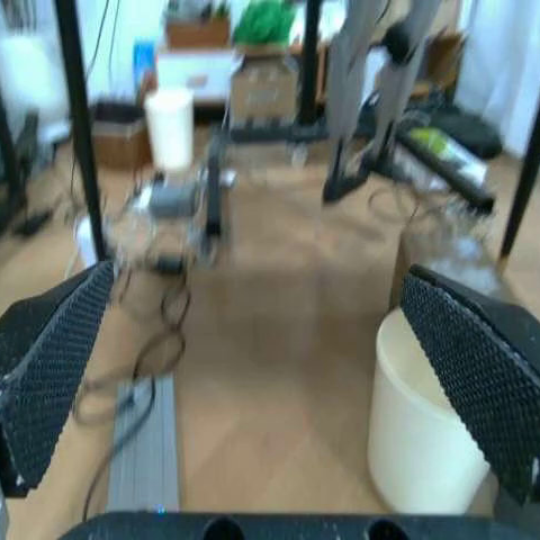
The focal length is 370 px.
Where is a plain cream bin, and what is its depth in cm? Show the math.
Location: (169, 106)
Endpoints: (149, 129), (192, 129)
Span in pixels = 192 − 149 = 43 px
True span ≈ 20.9 cm
Depth = focal length × true span / span in pixels = 370 × 20.9 / 43 = 179.8 cm
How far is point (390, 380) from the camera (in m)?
0.600
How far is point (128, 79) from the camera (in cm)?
235.5
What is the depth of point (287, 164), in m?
1.894
